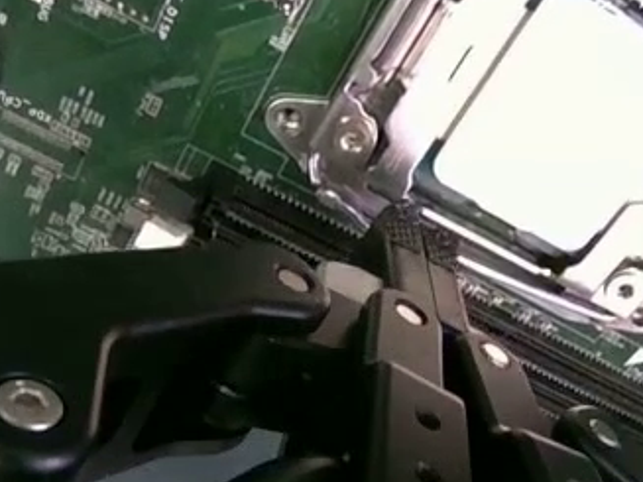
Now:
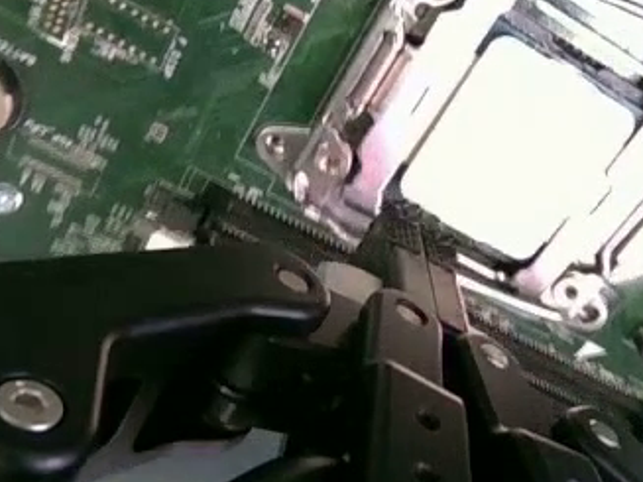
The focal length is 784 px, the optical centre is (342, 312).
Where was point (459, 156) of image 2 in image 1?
[503, 131]
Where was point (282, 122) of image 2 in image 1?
[295, 93]
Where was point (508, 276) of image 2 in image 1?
[555, 272]
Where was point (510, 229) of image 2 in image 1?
[556, 219]
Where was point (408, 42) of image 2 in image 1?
out of view
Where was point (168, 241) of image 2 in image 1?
[163, 233]
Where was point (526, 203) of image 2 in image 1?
[579, 187]
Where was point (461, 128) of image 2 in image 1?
[506, 98]
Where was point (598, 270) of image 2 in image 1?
out of view
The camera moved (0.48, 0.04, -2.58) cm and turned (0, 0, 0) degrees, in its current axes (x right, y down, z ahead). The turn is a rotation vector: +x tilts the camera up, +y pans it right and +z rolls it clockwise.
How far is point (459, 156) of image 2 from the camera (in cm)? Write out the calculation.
Same point in image 1: (503, 131)
Lens distortion: small
Corrected for the turn = (503, 131) rotated by (0, 0, 0) degrees = (503, 131)
Parallax in x = 503 - 459 = 44 px
Pixels from centre = 503 - 342 = 161 px
Depth = (focal length * move right - pixels from centre * move ahead) / parallax = (784 * 0.48 - 161 * (-2.58)) / 44 = (376.32 - (-415.38)) / 44 = 791.7 / 44 = 18.0 cm
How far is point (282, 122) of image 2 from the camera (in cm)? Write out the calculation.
Same point in image 1: (295, 93)
Lens distortion: small
Corrected for the turn = (295, 93) rotated by (0, 0, 0) degrees = (295, 93)
Parallax in y = 93 - 122 = -29 px
Pixels from centre = 93 - 312 = -219 px
Depth = (focal length * move down - pixels from centre * move ahead) / parallax = (784 * 0.04 - (-219) * (-2.58)) / (-29) = (31.36 - 565.02) / (-29) = -533.66 / (-29) = 18.4 cm
